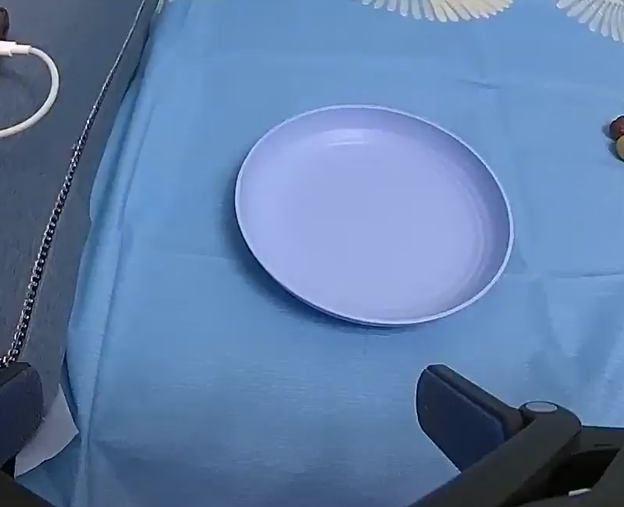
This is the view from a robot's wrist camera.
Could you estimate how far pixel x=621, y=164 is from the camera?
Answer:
About 482 mm.
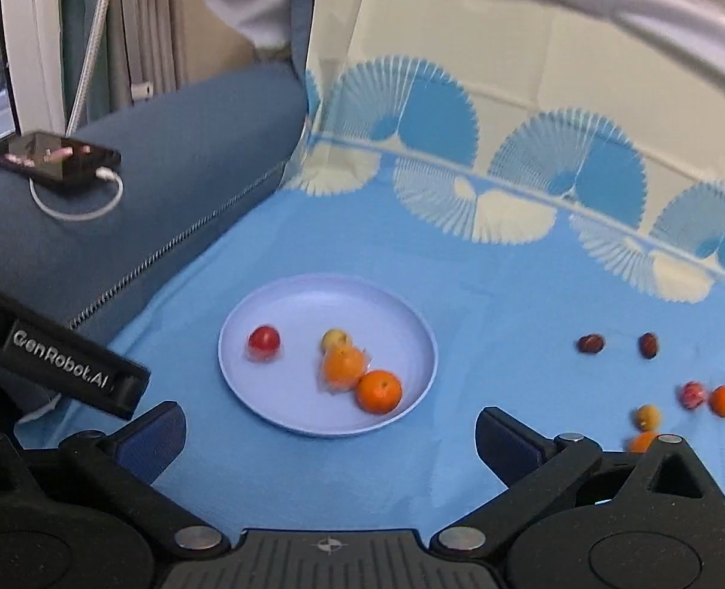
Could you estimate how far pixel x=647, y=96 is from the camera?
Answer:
About 558 mm.
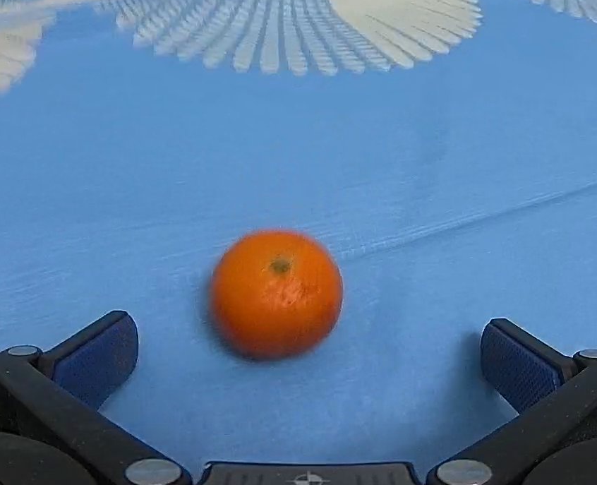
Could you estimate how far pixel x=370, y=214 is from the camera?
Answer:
About 188 mm.
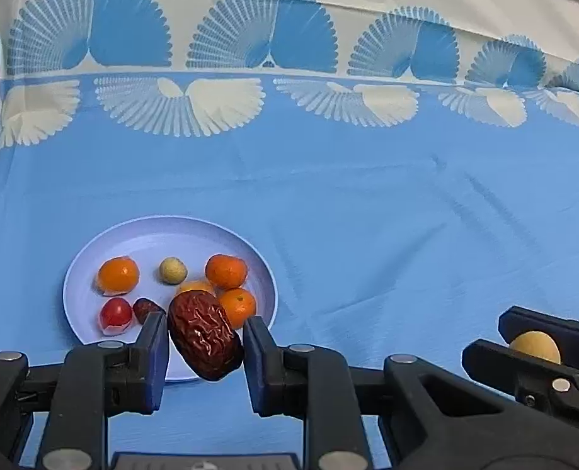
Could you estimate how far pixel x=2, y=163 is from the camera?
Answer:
About 527 mm.
